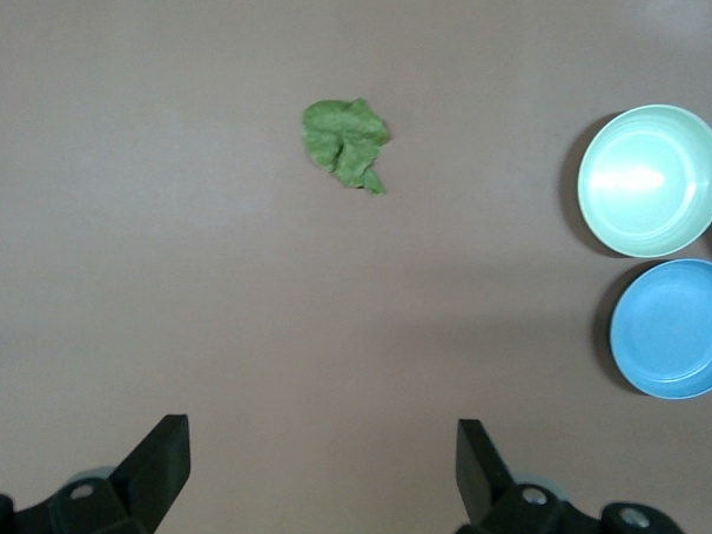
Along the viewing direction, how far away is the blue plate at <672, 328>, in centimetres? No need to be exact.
64 centimetres, roughly.
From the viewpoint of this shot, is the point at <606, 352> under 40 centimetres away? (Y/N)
N
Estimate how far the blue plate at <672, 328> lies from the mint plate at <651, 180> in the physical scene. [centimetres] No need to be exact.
Somewhere around 21 centimetres.
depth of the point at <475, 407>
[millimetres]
Somewhere near 646 millimetres.
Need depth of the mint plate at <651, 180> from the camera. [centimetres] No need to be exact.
I'd estimate 62 centimetres.
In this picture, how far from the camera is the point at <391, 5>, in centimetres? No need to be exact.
Approximately 59 centimetres.
